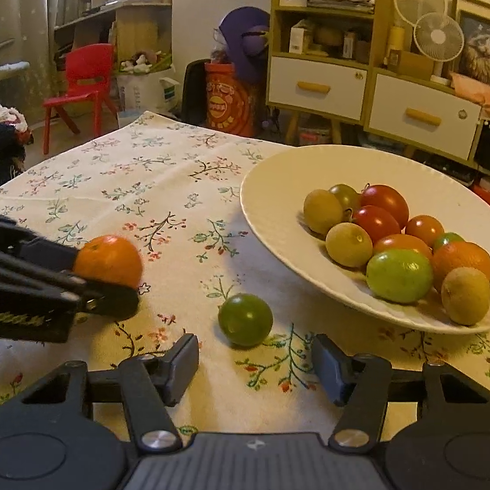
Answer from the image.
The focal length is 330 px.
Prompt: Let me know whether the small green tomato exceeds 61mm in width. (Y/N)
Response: N

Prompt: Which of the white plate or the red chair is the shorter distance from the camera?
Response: white plate

